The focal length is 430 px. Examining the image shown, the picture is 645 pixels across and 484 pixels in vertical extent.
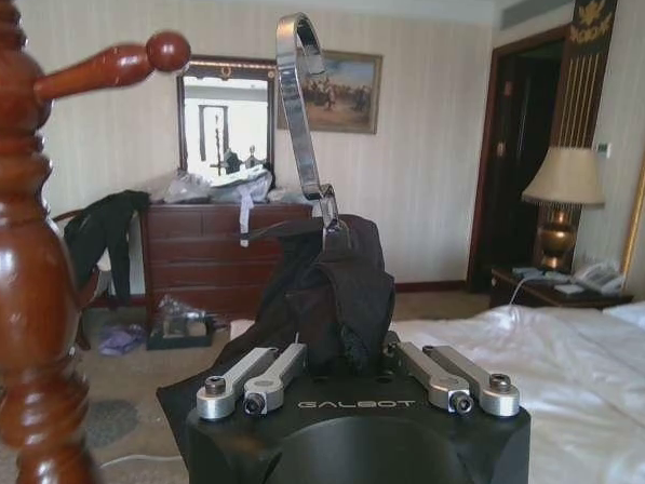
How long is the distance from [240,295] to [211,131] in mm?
1255

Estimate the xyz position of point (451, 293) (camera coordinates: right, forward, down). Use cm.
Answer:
(119.2, 395.5, 47.7)

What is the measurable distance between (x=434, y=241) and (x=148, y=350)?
8.303 feet

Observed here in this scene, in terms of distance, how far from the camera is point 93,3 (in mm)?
2922

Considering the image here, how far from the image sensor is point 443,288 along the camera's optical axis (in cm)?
399.5

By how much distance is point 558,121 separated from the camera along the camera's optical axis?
2856 mm

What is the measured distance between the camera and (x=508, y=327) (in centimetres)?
177.6

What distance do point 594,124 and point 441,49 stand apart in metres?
1.442

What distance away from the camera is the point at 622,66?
7.847 feet

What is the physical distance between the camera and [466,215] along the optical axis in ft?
12.732

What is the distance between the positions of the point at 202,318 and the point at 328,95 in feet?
6.434

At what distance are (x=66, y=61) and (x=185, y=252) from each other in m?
1.580

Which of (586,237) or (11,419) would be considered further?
(586,237)

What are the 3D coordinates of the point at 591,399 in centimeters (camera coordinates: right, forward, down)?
(79.3, 124.9, 46.4)

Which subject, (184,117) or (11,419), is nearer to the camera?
(11,419)

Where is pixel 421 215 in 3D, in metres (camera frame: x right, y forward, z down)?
(0.883, 3.792, -0.234)

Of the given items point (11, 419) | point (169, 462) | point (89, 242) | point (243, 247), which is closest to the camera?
point (11, 419)

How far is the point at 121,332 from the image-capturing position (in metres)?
2.713

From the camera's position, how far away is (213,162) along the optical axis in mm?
3262

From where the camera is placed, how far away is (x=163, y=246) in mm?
2912

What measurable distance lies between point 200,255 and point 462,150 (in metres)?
2.394

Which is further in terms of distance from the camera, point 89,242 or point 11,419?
point 89,242

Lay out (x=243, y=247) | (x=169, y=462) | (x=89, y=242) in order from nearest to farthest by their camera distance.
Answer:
(x=169, y=462)
(x=89, y=242)
(x=243, y=247)
